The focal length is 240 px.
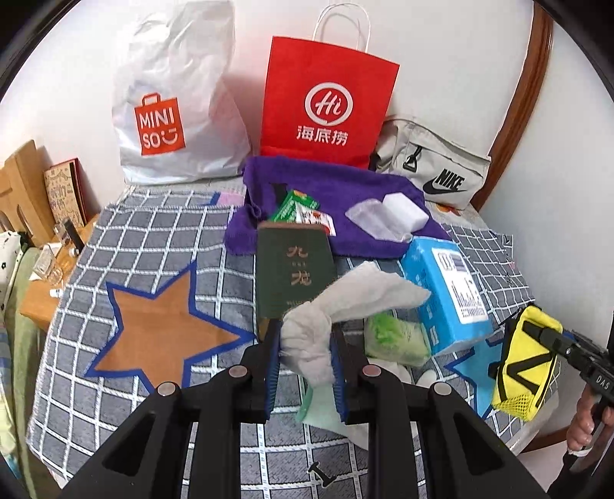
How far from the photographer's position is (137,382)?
0.562 ft

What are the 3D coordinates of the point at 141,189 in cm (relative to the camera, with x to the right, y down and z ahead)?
(-29.4, -14.1, 33.8)

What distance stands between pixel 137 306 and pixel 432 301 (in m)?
0.351

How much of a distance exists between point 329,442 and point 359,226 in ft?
1.006

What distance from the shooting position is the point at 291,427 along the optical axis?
180 mm

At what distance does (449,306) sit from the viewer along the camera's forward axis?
23.4 centimetres

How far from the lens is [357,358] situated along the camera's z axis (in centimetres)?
8.6

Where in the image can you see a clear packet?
(368,219)

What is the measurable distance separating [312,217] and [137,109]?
0.331 metres

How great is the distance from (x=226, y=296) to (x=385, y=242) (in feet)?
0.715

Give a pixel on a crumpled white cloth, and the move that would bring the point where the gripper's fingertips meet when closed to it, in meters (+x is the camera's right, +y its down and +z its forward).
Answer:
(357, 296), offset (0.032, -0.018, 0.003)

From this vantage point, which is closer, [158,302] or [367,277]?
[367,277]

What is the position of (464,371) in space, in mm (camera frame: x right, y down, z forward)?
(214, 139, 238)

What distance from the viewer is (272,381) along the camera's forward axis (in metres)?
0.082

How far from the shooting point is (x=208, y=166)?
0.351 m

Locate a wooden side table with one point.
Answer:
[42, 299]

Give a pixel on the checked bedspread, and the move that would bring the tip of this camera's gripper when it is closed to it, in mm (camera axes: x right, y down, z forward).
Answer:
[161,230], offset (-206, -87, 166)

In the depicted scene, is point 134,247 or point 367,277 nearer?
point 367,277

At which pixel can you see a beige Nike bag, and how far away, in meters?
(434, 165), 0.429 meters

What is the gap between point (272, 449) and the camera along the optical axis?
164mm

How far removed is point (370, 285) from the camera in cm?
13.8

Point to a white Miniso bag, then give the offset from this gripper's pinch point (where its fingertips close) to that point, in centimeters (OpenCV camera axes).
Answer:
(173, 111), offset (-18.4, -25.4, 11.2)

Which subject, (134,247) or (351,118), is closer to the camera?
(134,247)
